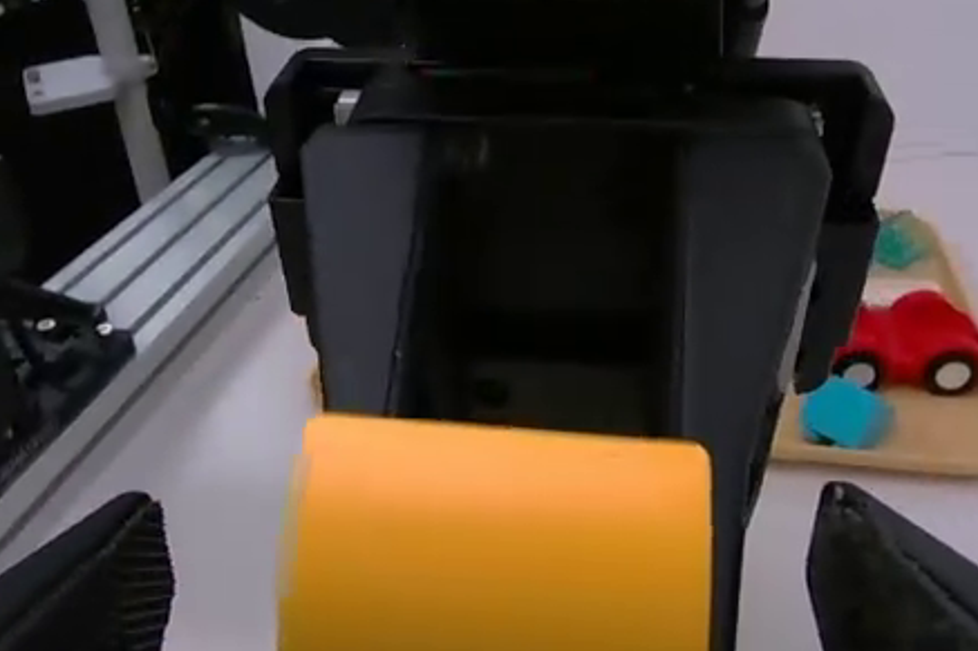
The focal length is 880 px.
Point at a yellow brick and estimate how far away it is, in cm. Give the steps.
Location: (500, 585)
Endpoints: (280, 577), (710, 577)
Apparent span = 710 - 280 = 430 px
True span ~ 3.1 cm
Distance from the camera = focal length * true span / apparent span = 880 * 3.1 / 430 = 6.3 cm
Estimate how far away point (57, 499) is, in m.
0.449
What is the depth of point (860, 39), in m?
0.722
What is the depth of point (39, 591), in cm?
7.0
